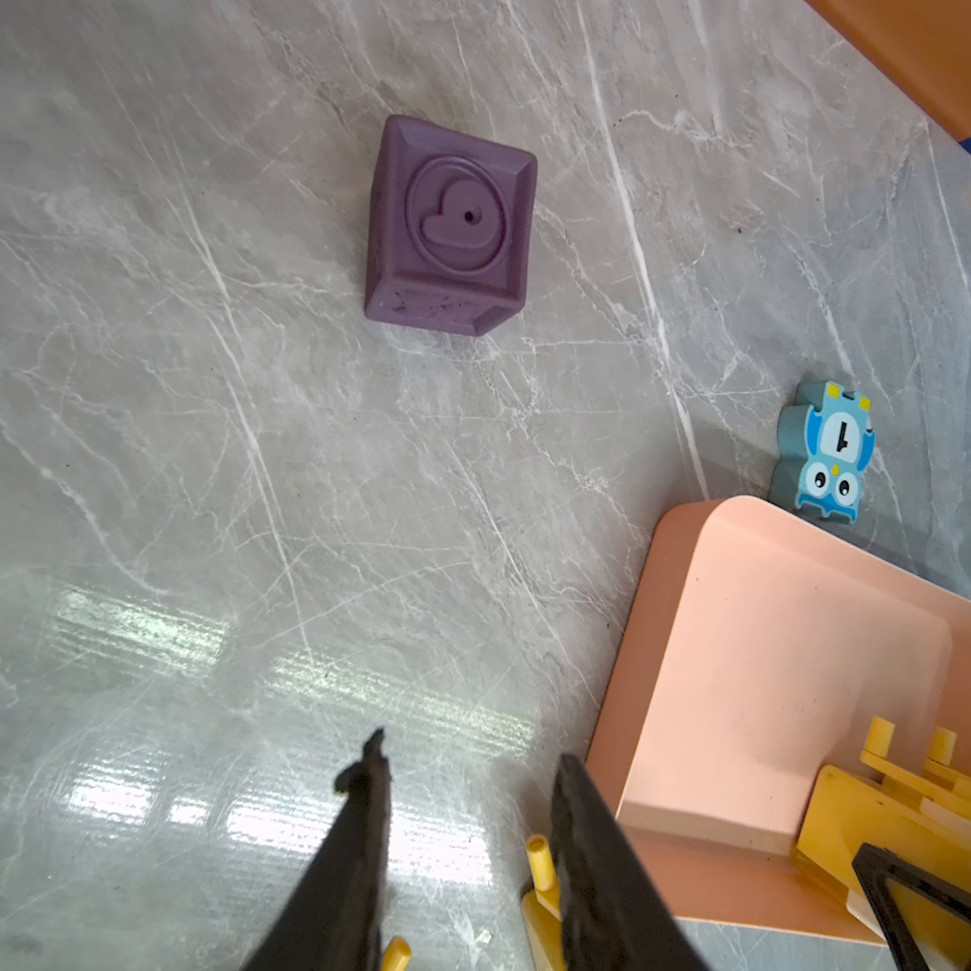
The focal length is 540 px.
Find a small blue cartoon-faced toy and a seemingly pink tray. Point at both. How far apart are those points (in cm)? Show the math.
Small blue cartoon-faced toy: pixel (826, 436), depth ≈ 30.1 cm
Seemingly pink tray: pixel (782, 638), depth ≈ 31.7 cm
Difference across the image ≈ 11.1 cm
Depth difference = 31.7 − 30.1 = 1.6 cm
Total distance = √(difference across the image² + depth difference²) = √(11.1² + 1.6²) = 11.2 cm
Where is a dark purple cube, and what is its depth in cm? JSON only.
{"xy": [454, 190], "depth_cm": 19.6}
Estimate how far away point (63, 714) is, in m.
0.208
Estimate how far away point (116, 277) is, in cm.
20.9
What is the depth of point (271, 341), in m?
0.227
